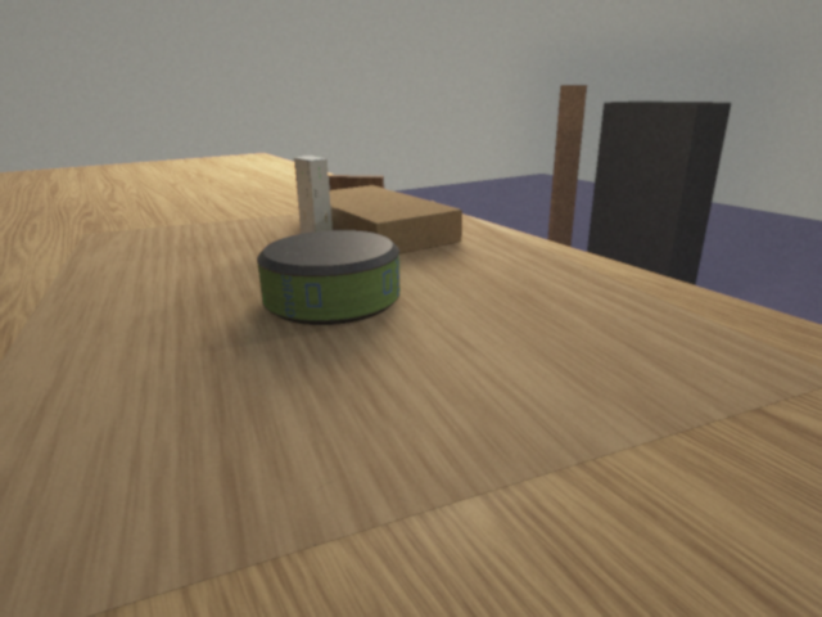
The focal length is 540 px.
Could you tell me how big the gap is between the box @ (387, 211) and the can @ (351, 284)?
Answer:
Around 4.8 centimeters.
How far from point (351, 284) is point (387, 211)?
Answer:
Around 16.9 centimeters.
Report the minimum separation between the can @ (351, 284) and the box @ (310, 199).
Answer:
Around 9.4 centimeters.
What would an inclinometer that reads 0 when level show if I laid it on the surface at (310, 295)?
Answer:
Around 90°.
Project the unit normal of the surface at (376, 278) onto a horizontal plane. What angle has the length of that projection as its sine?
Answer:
Around 90°.
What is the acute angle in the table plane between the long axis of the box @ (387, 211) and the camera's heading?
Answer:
Around 33°.
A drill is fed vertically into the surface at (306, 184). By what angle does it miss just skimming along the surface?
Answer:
Around 0°.
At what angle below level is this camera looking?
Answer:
Around 22°.
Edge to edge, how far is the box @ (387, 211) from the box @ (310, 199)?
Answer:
Around 0.6 centimeters.
